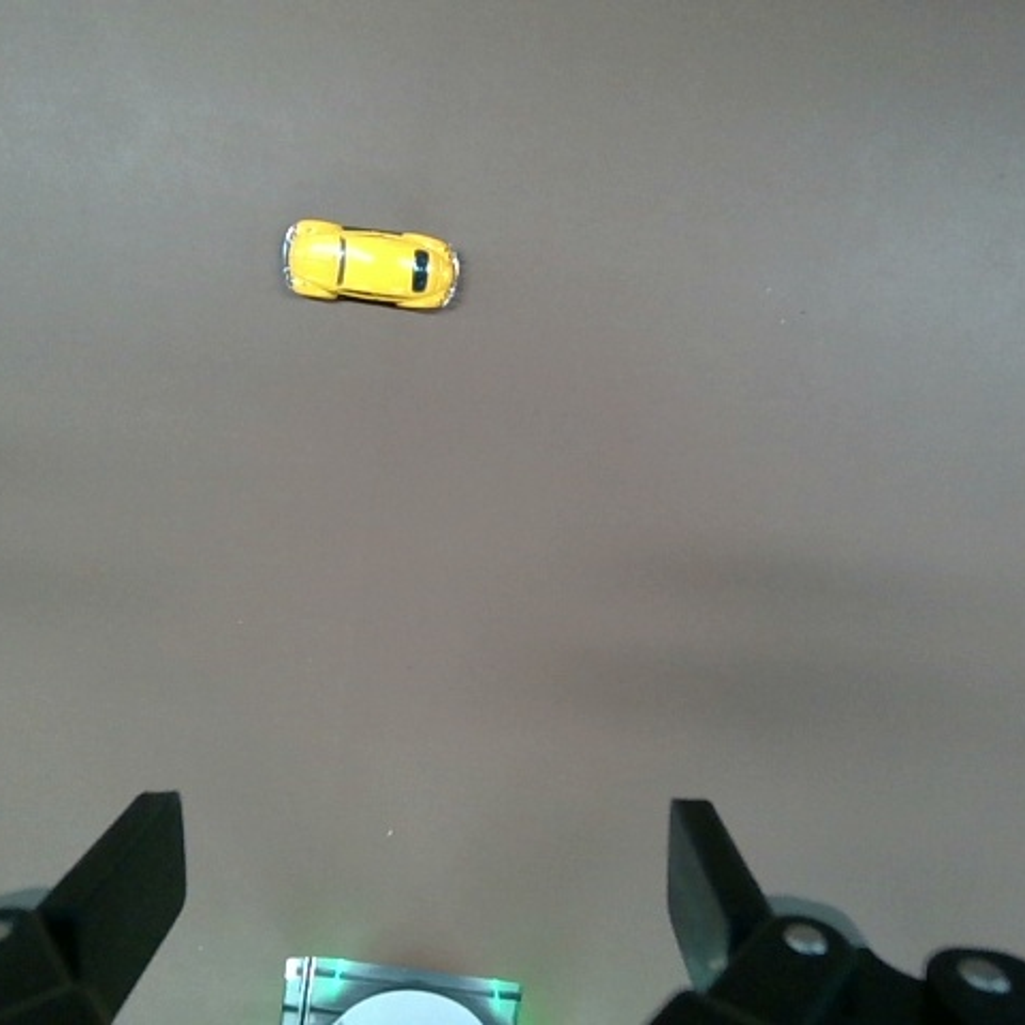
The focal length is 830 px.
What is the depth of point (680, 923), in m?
0.138
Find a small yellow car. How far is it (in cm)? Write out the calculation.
Location: (334, 261)
Edge pixels: (281, 255), (457, 275)
Size in the image = sqrt((457 - 281)^2 + (275 - 255)^2) = 177 px
Real size ≈ 11.3 cm
Depth = focal length * real size / size in the image = 830 * 11.3 / 177 = 53.0 cm
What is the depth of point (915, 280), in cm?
54.9
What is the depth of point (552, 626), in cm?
60.9
